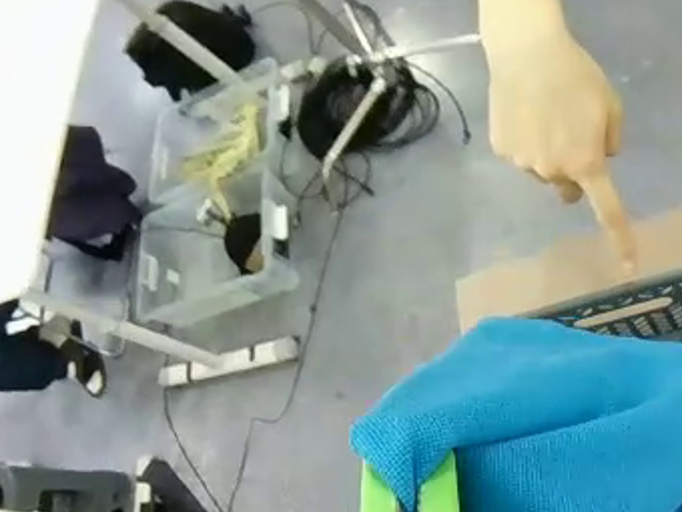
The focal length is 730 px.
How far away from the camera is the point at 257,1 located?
2.635 meters

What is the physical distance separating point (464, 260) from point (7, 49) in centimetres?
128.2

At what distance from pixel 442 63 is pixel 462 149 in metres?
0.304

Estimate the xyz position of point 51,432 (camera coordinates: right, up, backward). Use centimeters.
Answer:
(-106.8, -64.3, -248.5)

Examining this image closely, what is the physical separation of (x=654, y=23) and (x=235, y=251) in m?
1.337

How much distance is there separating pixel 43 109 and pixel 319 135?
0.922 m

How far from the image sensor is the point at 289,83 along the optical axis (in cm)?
230.2

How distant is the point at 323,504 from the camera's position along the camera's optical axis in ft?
5.738

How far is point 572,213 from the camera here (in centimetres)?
162.8

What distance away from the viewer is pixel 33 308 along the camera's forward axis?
7.411 feet

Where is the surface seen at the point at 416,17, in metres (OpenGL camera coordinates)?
(0.224, 0.727, -2.133)

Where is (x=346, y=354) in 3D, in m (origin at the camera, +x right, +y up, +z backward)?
(0.012, -0.252, -1.864)

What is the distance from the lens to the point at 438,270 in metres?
1.788

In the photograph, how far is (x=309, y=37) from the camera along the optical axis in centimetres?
237.9

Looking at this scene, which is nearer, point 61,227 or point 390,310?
point 390,310

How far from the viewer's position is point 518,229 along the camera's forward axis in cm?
169.7

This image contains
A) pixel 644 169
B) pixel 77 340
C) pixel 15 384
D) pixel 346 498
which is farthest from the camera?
pixel 77 340

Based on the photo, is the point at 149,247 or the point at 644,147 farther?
the point at 149,247

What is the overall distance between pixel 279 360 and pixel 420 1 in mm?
1155

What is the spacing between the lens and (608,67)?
169.7 centimetres

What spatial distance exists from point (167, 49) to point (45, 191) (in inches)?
43.60

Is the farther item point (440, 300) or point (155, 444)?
point (155, 444)

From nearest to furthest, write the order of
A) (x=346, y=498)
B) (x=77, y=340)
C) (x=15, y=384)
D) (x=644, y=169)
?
1. (x=644, y=169)
2. (x=346, y=498)
3. (x=15, y=384)
4. (x=77, y=340)
